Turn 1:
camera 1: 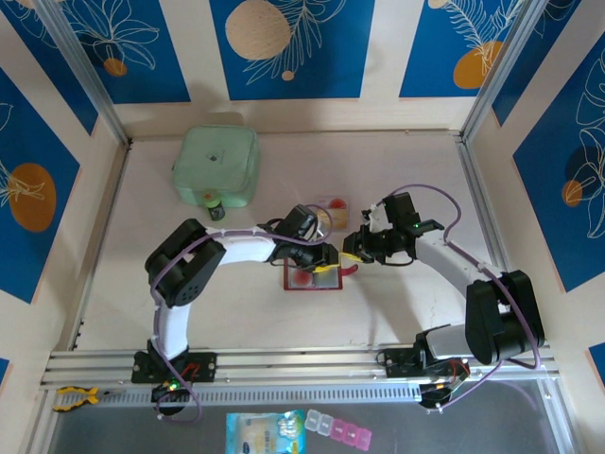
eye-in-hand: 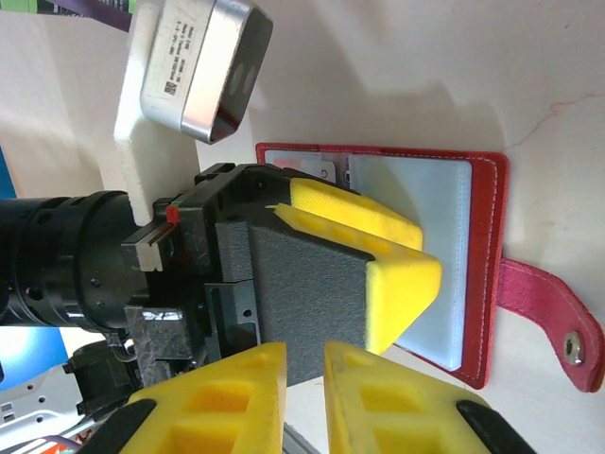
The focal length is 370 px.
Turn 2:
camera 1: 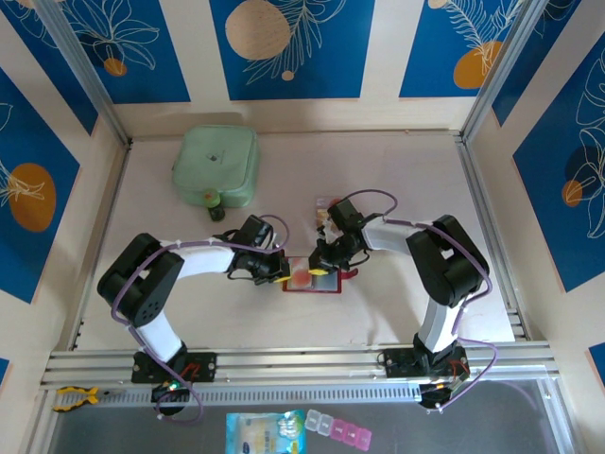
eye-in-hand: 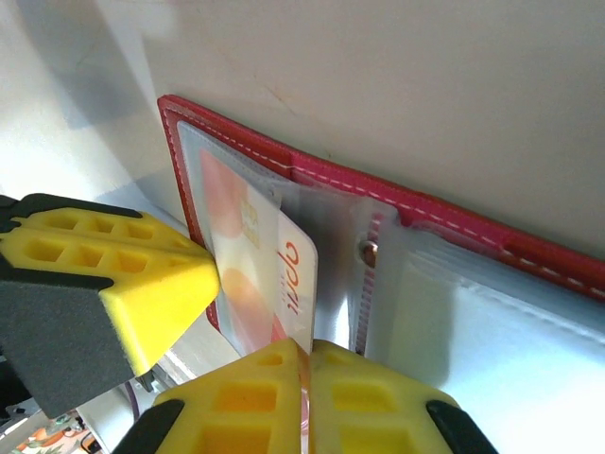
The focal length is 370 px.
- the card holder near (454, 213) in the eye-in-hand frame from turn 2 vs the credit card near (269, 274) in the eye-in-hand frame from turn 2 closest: the card holder
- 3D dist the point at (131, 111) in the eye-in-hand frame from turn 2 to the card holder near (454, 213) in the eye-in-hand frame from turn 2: 4.8 inches
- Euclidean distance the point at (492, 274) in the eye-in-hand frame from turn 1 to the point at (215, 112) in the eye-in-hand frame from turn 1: 4.6 inches
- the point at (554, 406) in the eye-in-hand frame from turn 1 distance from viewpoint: 5.6 inches
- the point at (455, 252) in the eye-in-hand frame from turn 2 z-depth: 2.6 inches
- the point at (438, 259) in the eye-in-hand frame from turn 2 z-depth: 2.5 inches
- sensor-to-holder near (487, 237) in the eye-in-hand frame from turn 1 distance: 5.5 inches
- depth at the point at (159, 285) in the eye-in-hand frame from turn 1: 4.4 inches
